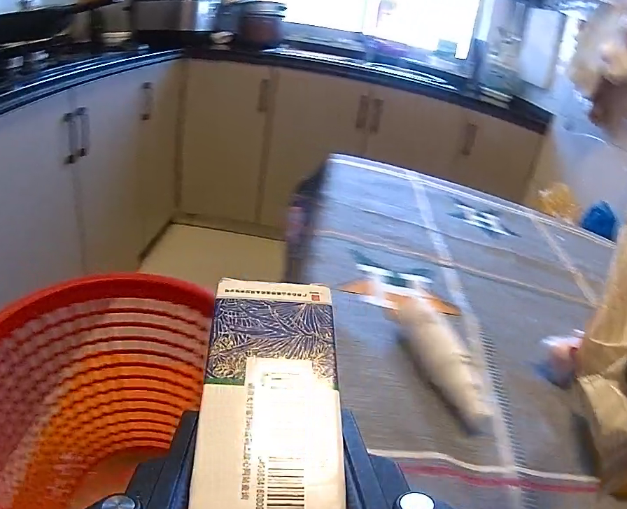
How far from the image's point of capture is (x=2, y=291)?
71.5 cm

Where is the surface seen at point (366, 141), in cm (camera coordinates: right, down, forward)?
(20.9, -44.0, 162.4)

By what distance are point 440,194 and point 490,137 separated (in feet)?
3.785

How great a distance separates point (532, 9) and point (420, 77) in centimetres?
71.9

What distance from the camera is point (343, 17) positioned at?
6.370 feet

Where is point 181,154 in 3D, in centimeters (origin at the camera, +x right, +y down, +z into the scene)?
(-53.8, -43.0, 170.5)

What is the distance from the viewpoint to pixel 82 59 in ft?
3.271

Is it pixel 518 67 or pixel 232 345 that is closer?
pixel 232 345

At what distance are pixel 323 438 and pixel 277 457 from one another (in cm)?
1.2

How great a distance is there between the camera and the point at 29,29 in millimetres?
872

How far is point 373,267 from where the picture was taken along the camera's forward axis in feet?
1.243

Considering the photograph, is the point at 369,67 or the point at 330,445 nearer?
the point at 330,445

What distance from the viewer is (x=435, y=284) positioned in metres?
0.378

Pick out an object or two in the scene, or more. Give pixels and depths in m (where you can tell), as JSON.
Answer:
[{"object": "blue-and-white carton", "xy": [271, 406], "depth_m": 0.097}, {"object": "white tube", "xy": [446, 363], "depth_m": 0.254}, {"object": "red mesh basket", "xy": [61, 399]}, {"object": "pale cabinets", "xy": [5, 210], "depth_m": 0.689}]

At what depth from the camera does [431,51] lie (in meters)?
1.968

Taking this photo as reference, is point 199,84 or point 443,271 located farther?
point 199,84

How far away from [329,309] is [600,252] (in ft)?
2.203

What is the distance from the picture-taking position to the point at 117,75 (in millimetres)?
1044
